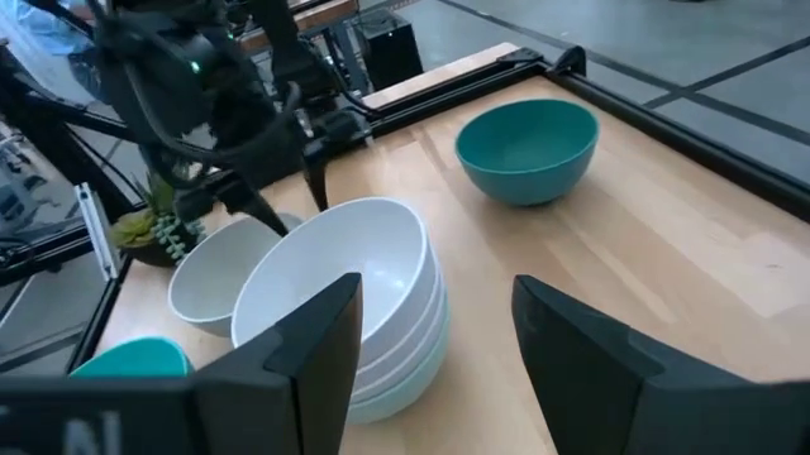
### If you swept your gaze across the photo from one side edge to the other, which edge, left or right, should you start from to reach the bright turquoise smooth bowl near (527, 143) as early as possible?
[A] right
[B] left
[A] right

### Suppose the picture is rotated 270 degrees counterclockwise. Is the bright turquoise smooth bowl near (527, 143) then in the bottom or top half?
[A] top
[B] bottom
[B] bottom

